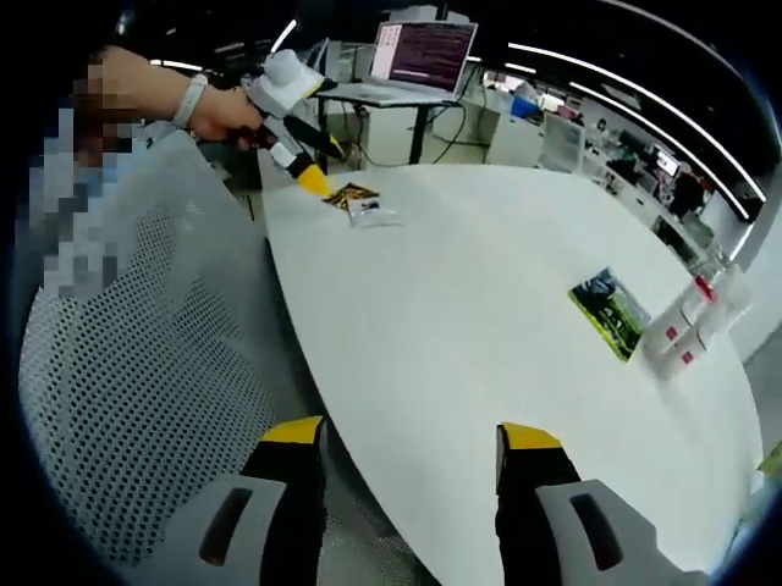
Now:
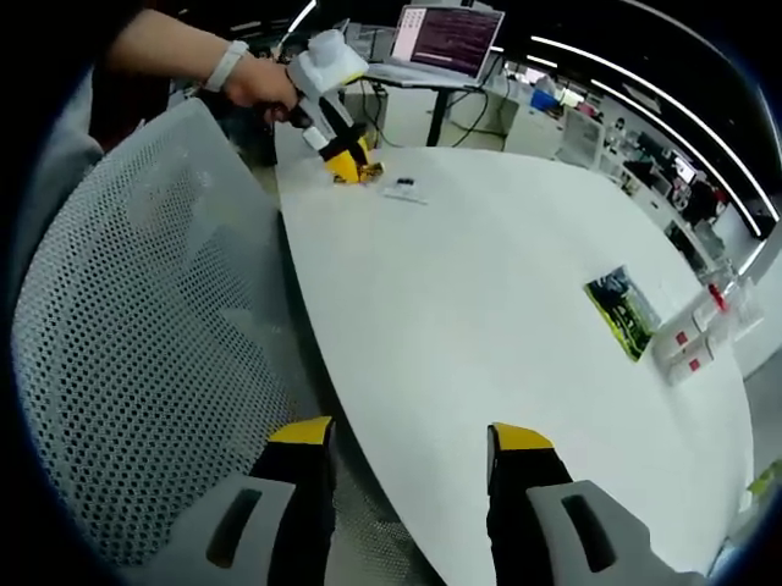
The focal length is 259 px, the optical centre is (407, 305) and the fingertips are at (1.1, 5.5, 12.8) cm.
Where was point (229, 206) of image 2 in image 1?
[216, 233]
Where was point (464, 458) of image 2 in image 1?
[459, 464]
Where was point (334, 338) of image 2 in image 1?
[323, 357]
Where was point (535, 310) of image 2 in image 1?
[520, 320]
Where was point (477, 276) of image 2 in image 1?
[460, 290]
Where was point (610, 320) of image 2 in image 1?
[597, 323]
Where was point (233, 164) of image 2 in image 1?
[219, 192]
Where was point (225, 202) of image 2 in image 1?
[212, 228]
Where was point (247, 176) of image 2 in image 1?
[233, 203]
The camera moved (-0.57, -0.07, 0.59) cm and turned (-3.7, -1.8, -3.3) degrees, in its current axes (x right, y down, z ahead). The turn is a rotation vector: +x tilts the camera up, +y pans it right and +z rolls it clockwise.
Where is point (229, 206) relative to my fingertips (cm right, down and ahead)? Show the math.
Match in image 1: (216, 233)
Lens distortion: too large to triangulate
Depth ≈ 15.9 cm
Right of the camera ≈ -14.3 cm
Down from the camera ≈ -7.9 cm
From the fingertips = (right, down, depth) - fingertips = (-14.3, -7.9, 15.9) - (1.1, 5.5, 12.8) = (-15.4, -13.4, 3.1) cm
Between the fingers? no
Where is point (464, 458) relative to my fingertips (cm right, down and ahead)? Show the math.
Match in image 1: (459, 464)
Lens distortion: too large to triangulate
Depth ≈ 14.3 cm
Right of the camera ≈ 3.7 cm
Down from the camera ≈ 9.8 cm
From the fingertips = (right, down, depth) - fingertips = (3.7, 9.8, 14.3) - (1.1, 5.5, 12.8) = (2.6, 4.3, 1.5) cm
Between the fingers? no
